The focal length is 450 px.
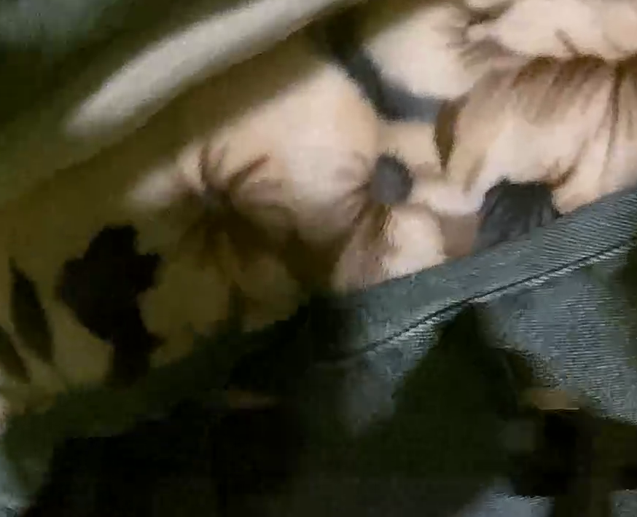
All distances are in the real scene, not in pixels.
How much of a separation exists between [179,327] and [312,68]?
0.294ft

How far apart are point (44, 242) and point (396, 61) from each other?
0.431 ft

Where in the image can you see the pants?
(574, 286)

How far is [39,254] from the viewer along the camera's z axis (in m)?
0.13

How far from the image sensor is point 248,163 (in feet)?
0.42

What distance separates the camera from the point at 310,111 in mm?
126

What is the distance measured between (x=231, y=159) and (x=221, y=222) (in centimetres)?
1.9

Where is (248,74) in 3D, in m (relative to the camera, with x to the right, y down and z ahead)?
(-0.022, -0.054, 0.125)

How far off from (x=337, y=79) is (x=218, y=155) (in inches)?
1.67

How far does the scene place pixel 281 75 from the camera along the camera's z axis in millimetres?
125

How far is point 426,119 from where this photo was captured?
5.14 inches

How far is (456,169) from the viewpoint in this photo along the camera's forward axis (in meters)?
0.13

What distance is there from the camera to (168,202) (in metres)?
0.13

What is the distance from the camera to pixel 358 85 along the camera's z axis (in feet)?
0.42

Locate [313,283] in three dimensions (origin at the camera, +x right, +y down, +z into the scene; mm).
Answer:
(-2, 8, 135)
